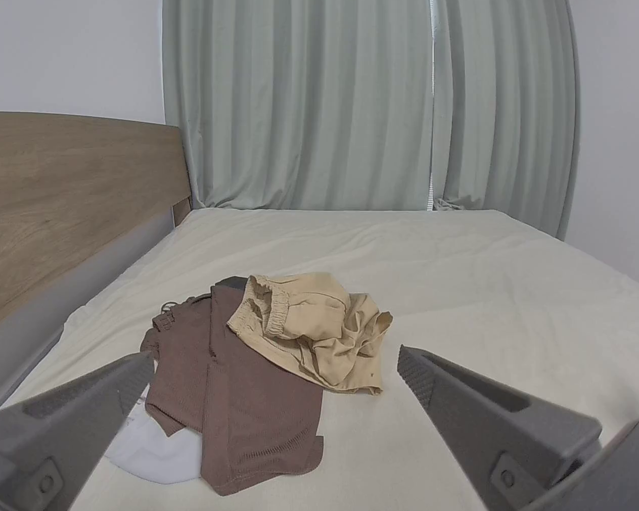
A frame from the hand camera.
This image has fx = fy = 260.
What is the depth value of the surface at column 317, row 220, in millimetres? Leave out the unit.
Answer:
1283
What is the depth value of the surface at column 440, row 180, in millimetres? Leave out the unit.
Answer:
1547
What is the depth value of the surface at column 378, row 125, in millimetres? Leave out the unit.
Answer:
1361
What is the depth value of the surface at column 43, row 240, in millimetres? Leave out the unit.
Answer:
371
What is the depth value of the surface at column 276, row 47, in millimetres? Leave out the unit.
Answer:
1110
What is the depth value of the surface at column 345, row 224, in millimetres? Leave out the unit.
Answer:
1254
